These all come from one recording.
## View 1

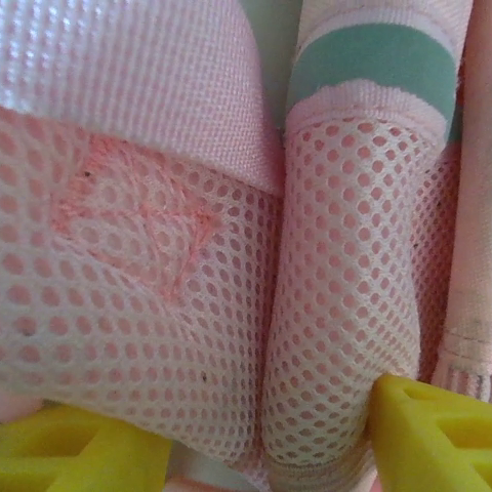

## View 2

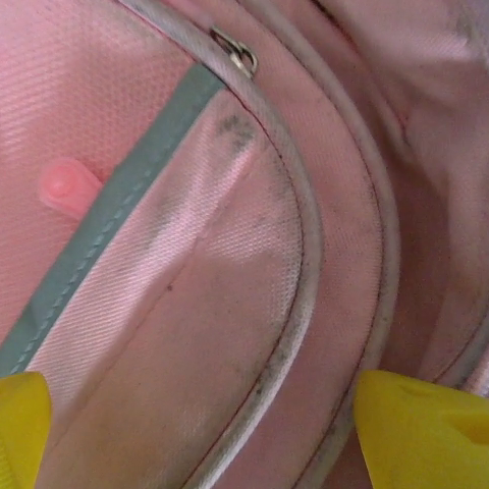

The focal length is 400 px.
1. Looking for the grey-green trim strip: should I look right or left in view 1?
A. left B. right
B
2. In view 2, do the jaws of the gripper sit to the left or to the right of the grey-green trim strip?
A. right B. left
A
